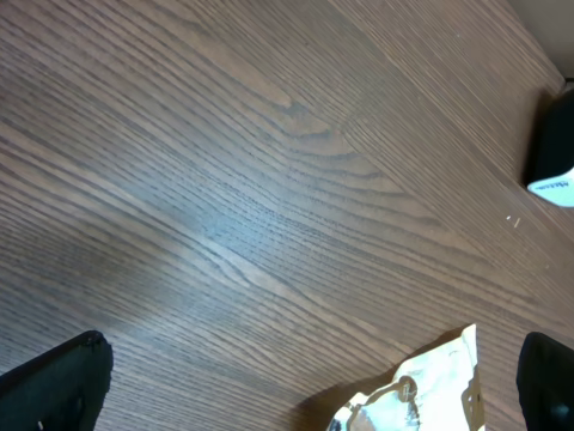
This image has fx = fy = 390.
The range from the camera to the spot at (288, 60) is 29.5 cm.
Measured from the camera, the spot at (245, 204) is 28.2 cm away.
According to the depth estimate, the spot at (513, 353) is 8.6 cm from the camera.
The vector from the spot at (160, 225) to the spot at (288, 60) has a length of 15.4 cm.
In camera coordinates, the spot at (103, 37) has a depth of 24.3 cm.
